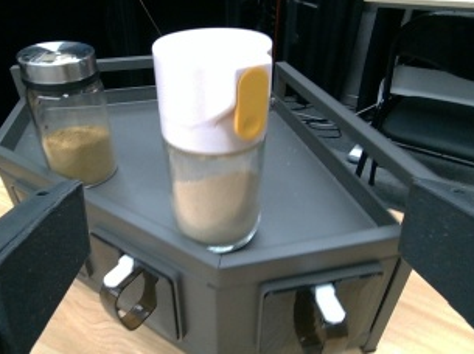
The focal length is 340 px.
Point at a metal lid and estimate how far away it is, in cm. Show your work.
Location: (55, 70)
Edge pixels: (19, 63), (95, 63)
Apparent size = 95 − 19 = 76 px
Physical size ≈ 5.2 cm
Depth = focal length × physical size / apparent size = 340 × 5.2 / 76 = 23.3 cm
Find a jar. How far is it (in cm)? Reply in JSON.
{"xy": [81, 131], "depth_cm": 26.4}
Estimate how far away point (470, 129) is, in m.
1.091
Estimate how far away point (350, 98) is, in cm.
218.1
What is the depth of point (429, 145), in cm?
102.7
